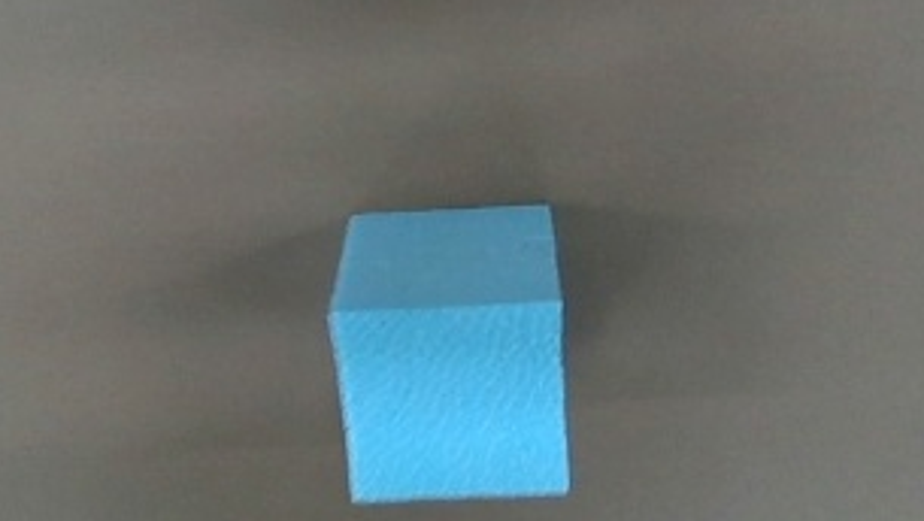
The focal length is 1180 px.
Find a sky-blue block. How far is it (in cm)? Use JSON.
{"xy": [449, 292], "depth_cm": 29.6}
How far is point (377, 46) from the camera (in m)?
0.332
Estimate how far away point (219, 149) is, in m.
0.345
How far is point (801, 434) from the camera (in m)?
0.380
